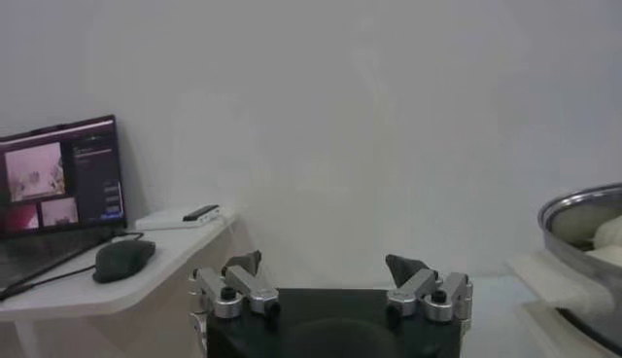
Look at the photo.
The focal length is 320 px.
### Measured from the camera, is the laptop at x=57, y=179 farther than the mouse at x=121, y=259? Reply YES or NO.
YES.

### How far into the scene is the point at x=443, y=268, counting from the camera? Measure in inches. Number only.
25.5

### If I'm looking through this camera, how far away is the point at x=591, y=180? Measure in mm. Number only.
578

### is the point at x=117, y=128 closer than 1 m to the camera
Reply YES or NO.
YES.

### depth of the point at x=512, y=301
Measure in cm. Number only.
54.7

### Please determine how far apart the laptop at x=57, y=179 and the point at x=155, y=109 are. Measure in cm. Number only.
28.5

